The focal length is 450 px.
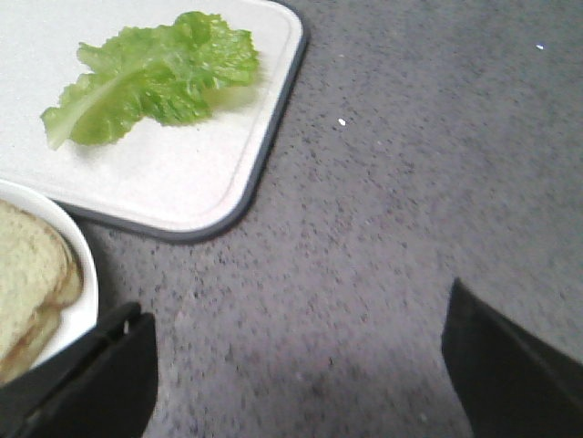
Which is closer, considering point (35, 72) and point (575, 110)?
point (35, 72)

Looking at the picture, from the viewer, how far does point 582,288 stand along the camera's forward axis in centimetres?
27.7

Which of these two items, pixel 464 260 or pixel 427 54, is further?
pixel 427 54

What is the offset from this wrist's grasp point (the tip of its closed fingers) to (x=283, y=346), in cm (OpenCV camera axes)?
(-0.6, 4.4, 13.1)

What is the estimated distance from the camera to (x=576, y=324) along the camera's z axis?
10.43 inches

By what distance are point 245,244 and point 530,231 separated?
0.187 metres

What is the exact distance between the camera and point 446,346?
0.115 m

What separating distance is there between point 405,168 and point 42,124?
255 millimetres

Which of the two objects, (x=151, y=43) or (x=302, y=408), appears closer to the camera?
(x=302, y=408)

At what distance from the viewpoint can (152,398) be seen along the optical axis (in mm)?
116

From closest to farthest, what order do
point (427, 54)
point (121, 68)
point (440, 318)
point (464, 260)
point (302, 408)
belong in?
point (302, 408) → point (440, 318) → point (464, 260) → point (121, 68) → point (427, 54)

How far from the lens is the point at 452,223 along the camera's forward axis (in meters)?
0.297

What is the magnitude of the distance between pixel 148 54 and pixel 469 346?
1.002ft

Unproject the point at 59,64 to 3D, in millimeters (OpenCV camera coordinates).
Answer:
(-174, -110, 344)

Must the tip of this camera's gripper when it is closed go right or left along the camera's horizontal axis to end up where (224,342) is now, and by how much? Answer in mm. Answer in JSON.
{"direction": "left", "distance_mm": 38}

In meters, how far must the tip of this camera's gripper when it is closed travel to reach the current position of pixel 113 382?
0.046

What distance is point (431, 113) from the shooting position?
349 mm

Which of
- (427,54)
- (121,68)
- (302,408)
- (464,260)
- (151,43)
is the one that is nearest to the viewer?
(302,408)

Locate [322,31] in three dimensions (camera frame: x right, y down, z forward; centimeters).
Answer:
(3.0, -15.4, 39.4)

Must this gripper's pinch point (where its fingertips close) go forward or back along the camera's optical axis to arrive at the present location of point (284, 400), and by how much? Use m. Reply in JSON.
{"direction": "forward", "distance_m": 0.116}

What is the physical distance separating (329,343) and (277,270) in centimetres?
5.2

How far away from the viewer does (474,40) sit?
40.1cm

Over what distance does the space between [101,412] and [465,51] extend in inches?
15.68

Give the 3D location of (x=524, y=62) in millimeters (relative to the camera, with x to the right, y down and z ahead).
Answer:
(202, -125, 389)

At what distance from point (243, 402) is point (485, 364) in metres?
0.165

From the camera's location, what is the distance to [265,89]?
342 millimetres

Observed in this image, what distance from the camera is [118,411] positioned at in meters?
0.096
